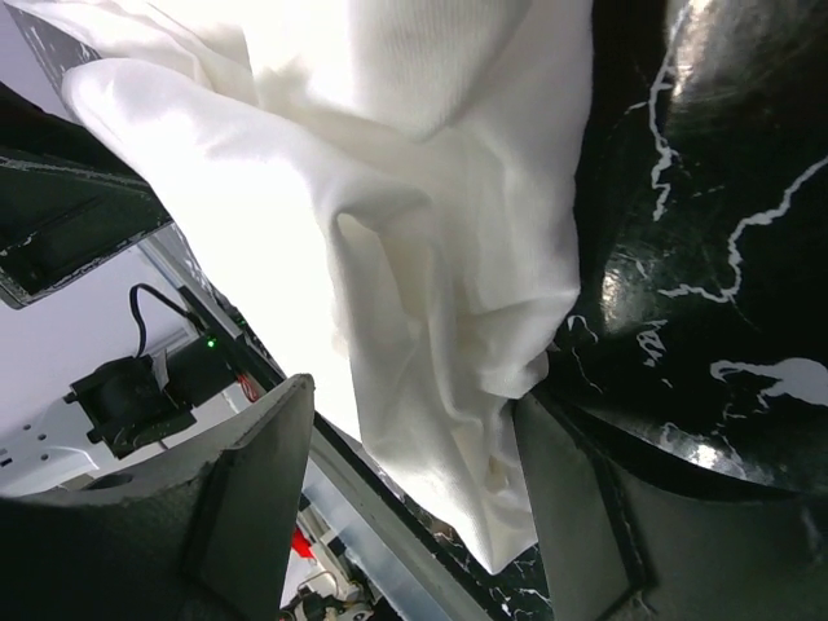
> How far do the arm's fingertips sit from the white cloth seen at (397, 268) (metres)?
0.055 m
